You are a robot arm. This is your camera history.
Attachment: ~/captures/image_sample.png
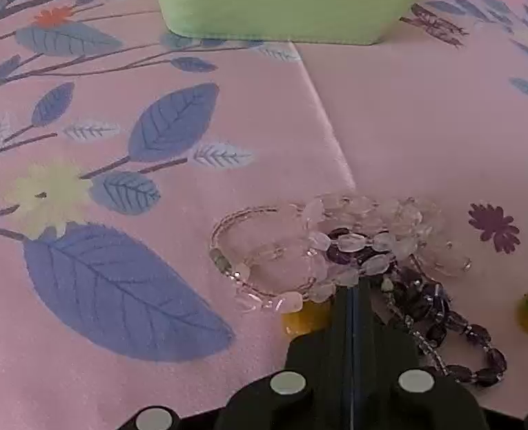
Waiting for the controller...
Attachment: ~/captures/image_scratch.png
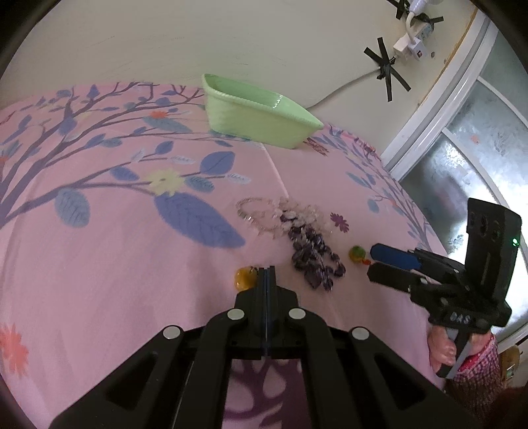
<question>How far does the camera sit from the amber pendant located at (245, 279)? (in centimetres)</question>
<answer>11 centimetres</answer>
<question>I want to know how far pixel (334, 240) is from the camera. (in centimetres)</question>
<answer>19 centimetres</answer>
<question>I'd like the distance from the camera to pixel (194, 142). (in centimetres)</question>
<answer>19 centimetres</answer>
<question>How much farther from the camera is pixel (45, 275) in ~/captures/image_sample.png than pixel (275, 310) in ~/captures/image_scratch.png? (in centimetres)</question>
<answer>4 centimetres</answer>
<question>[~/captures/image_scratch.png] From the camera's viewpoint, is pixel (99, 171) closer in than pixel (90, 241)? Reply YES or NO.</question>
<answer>NO</answer>
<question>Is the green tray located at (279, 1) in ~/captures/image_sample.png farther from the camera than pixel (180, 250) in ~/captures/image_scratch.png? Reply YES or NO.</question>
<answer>YES</answer>
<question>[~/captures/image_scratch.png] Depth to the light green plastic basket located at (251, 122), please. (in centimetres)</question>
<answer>22 centimetres</answer>
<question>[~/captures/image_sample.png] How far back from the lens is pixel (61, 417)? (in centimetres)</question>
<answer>10 centimetres</answer>
